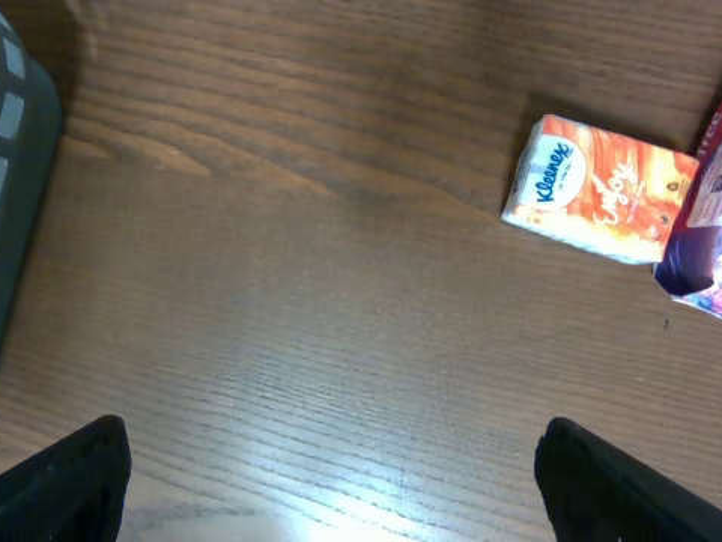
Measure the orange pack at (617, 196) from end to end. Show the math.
Real span: about 7.5 cm
Opposite edges: (520, 165), (676, 215)
Span in pixels = sqrt((676 - 520)^2 + (215 - 165)^2) = 164 px
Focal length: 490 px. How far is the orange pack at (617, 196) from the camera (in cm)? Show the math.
Depth = focal length * real span / span in pixels = 490 * 7.5 / 164 = 22.4 cm
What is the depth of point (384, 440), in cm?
27.0
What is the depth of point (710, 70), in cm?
25.2
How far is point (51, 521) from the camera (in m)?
0.07
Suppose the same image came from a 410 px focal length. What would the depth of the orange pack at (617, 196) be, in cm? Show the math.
Depth = focal length * real span / span in pixels = 410 * 7.5 / 164 = 18.8 cm
